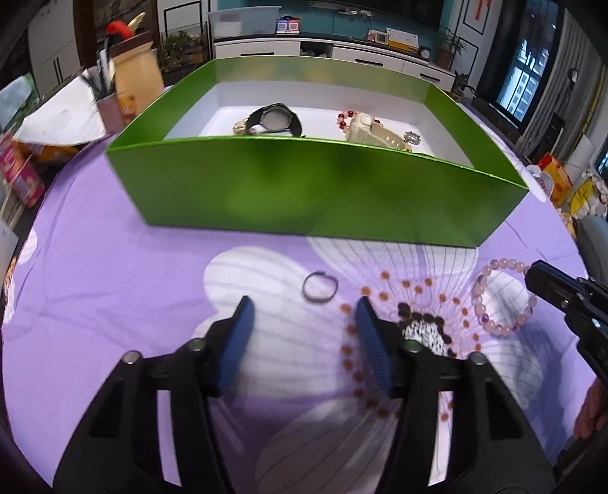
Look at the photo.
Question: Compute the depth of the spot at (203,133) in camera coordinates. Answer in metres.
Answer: ~0.222 metres.

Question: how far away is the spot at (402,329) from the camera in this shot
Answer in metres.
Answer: ~0.124 metres.

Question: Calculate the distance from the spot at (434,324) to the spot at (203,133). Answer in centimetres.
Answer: ~27.8 centimetres.

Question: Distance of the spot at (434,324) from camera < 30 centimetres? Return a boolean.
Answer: True

